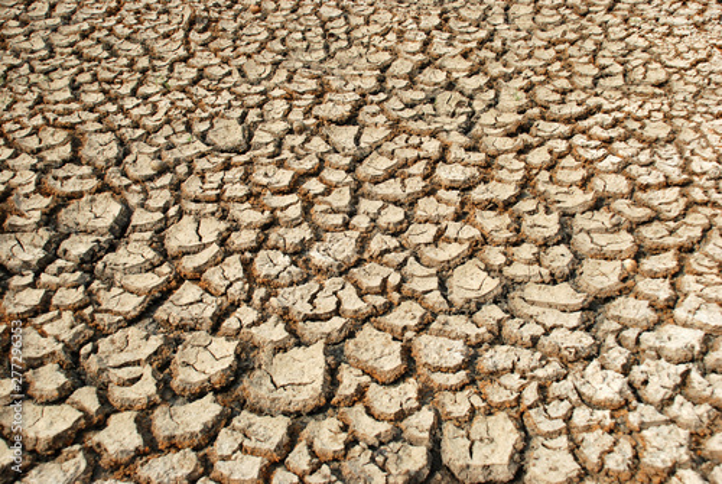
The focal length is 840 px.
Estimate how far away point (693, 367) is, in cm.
116.2
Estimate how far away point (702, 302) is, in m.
1.243
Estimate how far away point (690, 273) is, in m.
1.293
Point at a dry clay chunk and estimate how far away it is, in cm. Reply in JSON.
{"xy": [289, 382], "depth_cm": 118.6}
